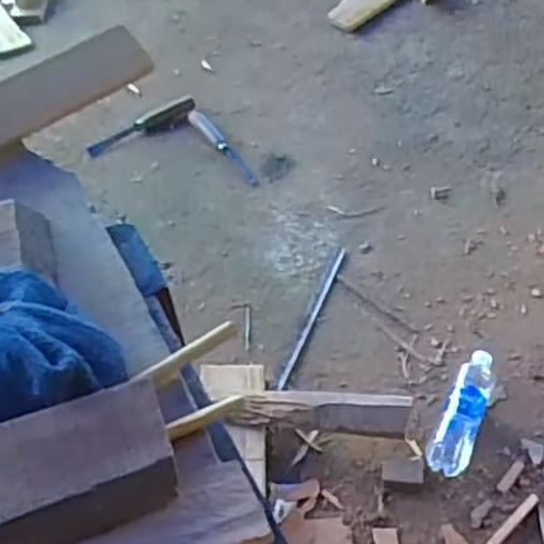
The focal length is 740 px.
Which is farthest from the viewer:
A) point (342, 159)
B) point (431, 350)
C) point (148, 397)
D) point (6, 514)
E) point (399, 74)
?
point (399, 74)

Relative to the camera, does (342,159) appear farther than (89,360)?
Yes

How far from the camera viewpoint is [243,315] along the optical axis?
1.304 metres

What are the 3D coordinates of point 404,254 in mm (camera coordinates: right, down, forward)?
(248, -31, 1365)

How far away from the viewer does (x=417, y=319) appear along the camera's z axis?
4.157ft

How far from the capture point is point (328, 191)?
4.898 feet

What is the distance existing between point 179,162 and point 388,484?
838mm

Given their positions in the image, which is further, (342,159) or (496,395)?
(342,159)

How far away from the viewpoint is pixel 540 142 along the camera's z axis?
60.11 inches

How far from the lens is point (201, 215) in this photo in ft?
4.883

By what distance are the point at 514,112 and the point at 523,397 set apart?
71.6 centimetres

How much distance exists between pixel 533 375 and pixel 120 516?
0.956 meters

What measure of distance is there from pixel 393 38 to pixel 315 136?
408 mm

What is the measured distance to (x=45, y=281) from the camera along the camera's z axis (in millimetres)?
470

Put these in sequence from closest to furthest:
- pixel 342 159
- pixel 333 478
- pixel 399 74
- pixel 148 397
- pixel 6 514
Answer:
pixel 6 514 < pixel 148 397 < pixel 333 478 < pixel 342 159 < pixel 399 74

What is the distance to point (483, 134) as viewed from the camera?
5.166 feet

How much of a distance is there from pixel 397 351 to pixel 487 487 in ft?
0.888

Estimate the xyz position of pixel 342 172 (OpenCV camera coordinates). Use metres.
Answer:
(0.146, -0.204, 1.529)

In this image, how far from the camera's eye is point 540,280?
1293mm

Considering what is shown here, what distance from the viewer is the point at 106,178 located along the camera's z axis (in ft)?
5.185

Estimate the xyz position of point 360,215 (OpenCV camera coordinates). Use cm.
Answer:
(17.4, -11.0, 145.1)

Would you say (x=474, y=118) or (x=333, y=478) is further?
(x=474, y=118)

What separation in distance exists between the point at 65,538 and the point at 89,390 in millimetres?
77
